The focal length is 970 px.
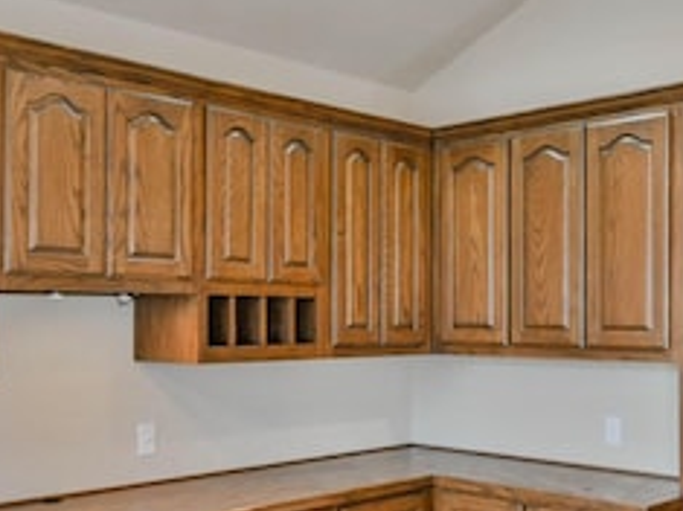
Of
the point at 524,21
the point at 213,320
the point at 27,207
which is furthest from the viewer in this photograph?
the point at 524,21

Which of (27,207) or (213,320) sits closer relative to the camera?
(27,207)

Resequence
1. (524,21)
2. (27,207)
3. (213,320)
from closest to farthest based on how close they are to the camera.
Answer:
(27,207), (213,320), (524,21)

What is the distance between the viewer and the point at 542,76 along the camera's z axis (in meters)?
4.51

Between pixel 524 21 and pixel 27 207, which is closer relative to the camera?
pixel 27 207

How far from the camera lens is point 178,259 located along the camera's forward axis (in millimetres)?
3591

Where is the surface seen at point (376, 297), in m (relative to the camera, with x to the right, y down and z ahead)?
(0.16, 0.19, 4.28)

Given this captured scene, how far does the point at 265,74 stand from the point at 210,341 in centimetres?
131

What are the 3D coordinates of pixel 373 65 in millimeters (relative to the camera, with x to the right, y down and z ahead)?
(166, -899, 4714)

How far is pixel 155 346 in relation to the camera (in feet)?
12.5

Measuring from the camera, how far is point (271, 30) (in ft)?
14.0

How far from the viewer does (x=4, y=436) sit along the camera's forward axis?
11.5 ft

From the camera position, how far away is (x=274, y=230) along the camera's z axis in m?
3.91

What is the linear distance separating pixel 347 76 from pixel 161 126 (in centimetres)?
140

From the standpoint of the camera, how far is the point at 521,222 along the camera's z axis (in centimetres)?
416

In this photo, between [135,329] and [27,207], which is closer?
[27,207]

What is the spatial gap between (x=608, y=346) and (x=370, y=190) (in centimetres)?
124

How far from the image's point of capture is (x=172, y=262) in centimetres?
358

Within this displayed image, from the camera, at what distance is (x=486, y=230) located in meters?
4.30

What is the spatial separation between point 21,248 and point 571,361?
229 cm

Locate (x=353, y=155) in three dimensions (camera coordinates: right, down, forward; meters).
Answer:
(0.06, -0.42, 4.22)

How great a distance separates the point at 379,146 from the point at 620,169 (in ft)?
3.54

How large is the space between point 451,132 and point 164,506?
2.08m
